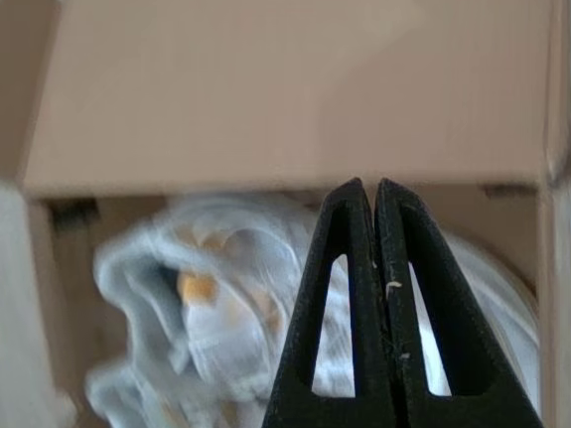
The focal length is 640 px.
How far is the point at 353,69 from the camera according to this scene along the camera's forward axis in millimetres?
280

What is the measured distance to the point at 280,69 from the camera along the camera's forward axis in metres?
0.300

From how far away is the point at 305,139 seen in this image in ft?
0.940

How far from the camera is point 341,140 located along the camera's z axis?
0.907 ft

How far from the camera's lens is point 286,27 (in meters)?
0.302

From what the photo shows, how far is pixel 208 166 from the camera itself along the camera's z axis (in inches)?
12.32

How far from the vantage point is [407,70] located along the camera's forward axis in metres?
0.264

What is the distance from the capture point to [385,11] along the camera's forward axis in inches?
10.81
